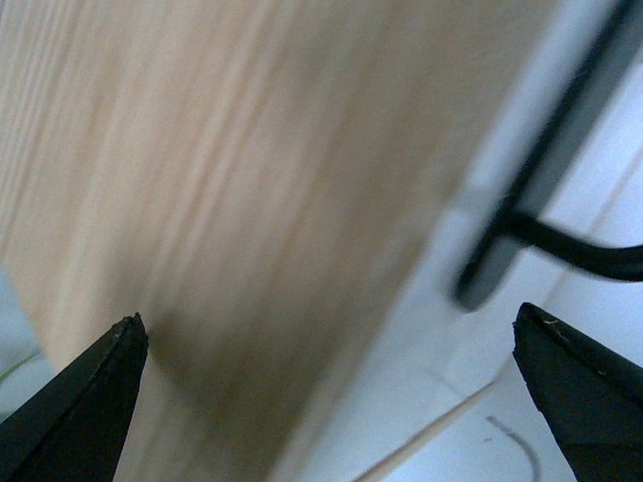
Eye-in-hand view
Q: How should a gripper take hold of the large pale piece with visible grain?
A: Grip it firmly across its edge.
Q: Need the left-right offset of the point @ (x=551, y=160) wrt the fingertips. [cm] Reply in plain English.
A: Something like 4.3 centimeters right.
Q: In the wrist-mounted camera's frame, is an up or a down shift needed to point at the point @ (x=551, y=160)? Reply in plain English.
A: Direction: up.
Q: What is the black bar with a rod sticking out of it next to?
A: The black bar is next to a large piece of light wood.
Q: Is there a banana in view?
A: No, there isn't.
